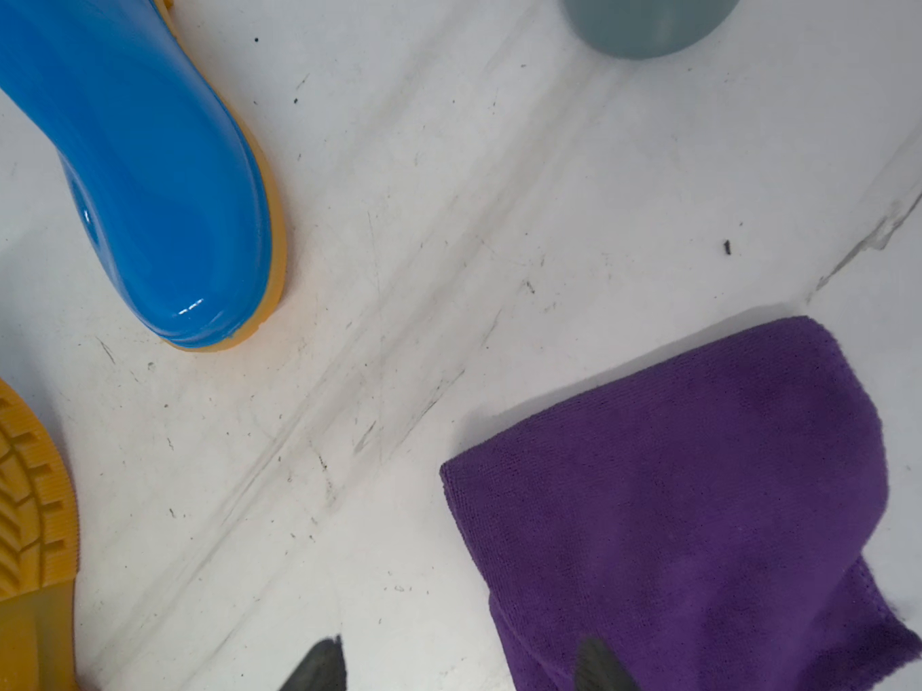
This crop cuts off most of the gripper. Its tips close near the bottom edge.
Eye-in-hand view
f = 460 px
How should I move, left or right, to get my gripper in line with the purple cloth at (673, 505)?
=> Right.
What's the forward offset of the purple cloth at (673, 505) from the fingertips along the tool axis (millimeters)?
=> Approximately 68mm.
